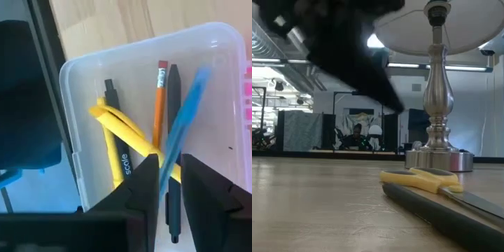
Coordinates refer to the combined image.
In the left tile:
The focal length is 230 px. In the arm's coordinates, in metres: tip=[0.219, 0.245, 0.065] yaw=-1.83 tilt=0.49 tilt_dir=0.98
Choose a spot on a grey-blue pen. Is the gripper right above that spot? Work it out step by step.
Grey-blue pen: pixel (179, 129)
Where the gripper would land: (203, 135)
Offset right in the image ≈ -0.013 m
Offset up in the image ≈ 0.006 m
Image right, in the arm's axes = (cos(yaw), sin(yaw)) = (cos(-1.83), sin(-1.83)) = (-0.256, -0.967)
Image up, in the arm's axes = (-sin(yaw), cos(yaw)) = (0.967, -0.256)
Move = offset right · image right + offset up · image up = -0.013 · (-0.256, -0.967) + 0.006 · (0.967, -0.256) = (0.009, 0.011) m
Target = tip + move = (0.219, 0.245) + (0.009, 0.011) = (0.228, 0.256) m
Distance to move = √(0.009² + 0.011²) = 0.014 m
Lined up (within 0.02 m)? 0.014 < 0.02, so yes
